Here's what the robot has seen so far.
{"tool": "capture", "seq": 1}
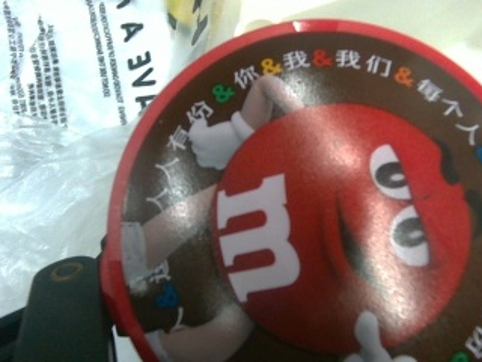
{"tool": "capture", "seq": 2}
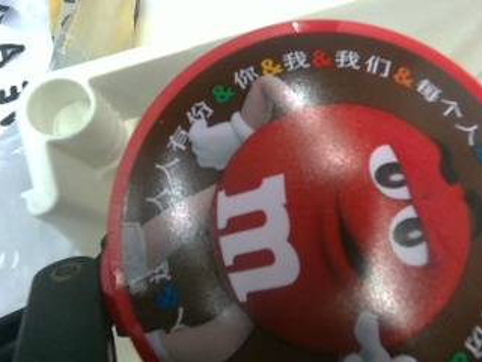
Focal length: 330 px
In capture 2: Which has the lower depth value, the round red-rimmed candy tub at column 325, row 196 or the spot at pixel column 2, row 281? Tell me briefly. The closer one is the round red-rimmed candy tub at column 325, row 196.
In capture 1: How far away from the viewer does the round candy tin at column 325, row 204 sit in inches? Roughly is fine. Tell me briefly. Looks like 2 in.
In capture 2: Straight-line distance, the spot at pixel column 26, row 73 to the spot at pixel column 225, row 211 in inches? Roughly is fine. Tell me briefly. I get 7 in.
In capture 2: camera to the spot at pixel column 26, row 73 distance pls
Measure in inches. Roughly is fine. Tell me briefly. Roughly 7 in.
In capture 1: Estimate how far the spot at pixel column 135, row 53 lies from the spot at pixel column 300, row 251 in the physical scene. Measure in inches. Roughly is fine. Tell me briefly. 8 in
